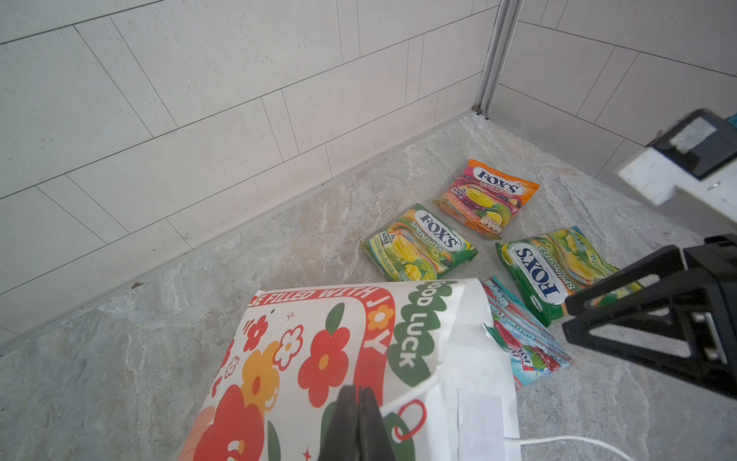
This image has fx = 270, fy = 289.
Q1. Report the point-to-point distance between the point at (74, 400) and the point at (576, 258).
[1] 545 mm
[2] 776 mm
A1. [2]

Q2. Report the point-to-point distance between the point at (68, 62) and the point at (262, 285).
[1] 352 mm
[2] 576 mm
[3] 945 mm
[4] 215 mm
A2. [1]

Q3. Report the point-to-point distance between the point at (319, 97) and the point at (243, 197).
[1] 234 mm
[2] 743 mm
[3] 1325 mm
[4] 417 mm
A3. [1]

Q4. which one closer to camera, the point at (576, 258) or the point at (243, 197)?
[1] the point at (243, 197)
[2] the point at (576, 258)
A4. [2]

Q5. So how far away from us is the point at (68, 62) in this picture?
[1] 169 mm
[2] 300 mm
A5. [2]

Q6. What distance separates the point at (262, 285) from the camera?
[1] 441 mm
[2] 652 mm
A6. [1]

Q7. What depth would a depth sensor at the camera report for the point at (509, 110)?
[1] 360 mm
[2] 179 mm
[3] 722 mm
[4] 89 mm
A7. [3]

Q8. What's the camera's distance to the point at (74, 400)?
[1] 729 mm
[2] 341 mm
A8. [2]

